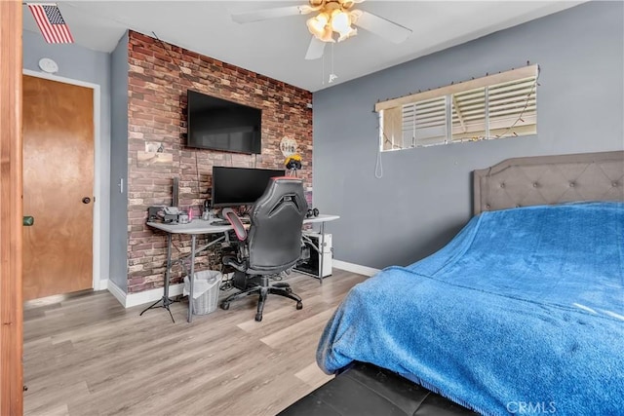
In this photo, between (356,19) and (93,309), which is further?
(93,309)

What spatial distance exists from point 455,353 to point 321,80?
3.74m

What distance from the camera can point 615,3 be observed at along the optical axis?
2168 millimetres

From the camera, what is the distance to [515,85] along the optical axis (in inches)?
106

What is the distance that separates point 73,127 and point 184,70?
128 centimetres

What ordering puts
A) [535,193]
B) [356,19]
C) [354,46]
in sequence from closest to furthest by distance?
[356,19] → [535,193] → [354,46]

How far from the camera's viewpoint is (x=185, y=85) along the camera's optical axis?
122 inches

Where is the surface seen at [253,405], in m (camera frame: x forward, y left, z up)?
(1.51, 0.30, -1.02)

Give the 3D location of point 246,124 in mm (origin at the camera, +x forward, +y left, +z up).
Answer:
(3535, 791, 1007)

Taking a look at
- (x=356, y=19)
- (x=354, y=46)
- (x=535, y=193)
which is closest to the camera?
(x=356, y=19)

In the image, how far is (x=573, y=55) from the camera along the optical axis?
2.34m

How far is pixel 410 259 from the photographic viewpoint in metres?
3.33

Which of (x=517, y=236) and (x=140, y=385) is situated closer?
(x=140, y=385)

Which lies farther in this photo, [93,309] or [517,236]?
[93,309]

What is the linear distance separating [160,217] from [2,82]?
255cm

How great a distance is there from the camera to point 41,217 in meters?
2.90

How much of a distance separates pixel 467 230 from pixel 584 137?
116 cm

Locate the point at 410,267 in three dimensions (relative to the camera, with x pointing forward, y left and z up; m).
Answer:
(1.61, -0.54, -0.33)

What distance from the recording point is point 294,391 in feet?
5.33

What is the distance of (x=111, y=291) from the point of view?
3098 millimetres

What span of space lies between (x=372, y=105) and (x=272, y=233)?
7.29 ft

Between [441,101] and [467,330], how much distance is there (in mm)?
2819

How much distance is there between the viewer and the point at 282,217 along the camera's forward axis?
249 centimetres
